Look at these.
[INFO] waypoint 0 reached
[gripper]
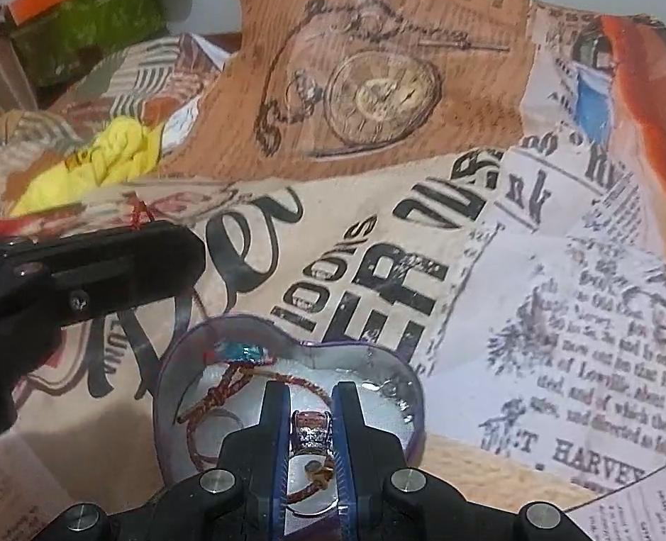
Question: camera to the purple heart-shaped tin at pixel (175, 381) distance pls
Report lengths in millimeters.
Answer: 161 mm

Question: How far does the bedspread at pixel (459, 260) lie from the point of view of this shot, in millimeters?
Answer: 213 mm

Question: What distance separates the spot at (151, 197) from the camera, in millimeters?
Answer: 371 mm

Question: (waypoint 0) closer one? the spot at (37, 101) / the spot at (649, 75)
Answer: The spot at (649, 75)

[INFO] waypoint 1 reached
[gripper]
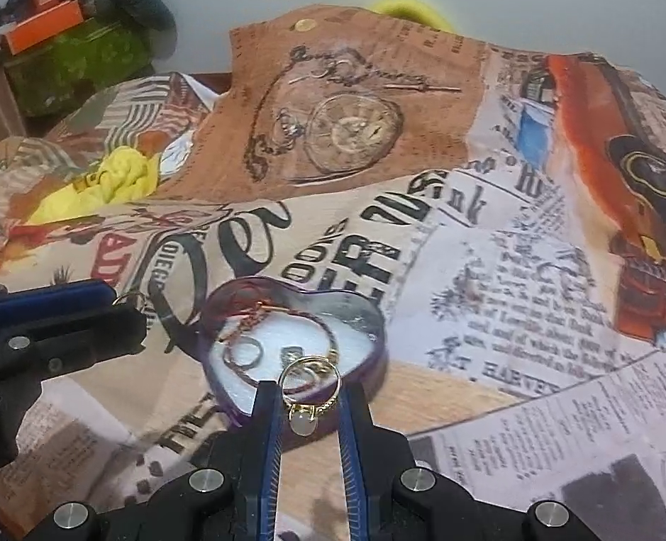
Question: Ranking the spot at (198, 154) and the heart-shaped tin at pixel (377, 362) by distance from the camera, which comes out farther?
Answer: The spot at (198, 154)

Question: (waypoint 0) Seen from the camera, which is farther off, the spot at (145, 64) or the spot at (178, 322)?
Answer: The spot at (145, 64)

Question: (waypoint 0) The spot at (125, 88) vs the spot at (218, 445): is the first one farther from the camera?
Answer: Yep

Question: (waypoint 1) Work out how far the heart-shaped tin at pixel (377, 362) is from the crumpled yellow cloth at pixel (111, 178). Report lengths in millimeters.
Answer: 502 mm

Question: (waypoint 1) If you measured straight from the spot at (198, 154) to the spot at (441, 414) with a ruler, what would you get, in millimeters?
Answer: 534 mm

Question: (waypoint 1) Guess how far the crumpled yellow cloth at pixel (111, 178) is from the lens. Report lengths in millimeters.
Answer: 557 mm

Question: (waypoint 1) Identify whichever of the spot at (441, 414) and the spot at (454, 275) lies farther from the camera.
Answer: The spot at (454, 275)

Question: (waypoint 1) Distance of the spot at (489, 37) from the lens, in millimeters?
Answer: 1179 mm

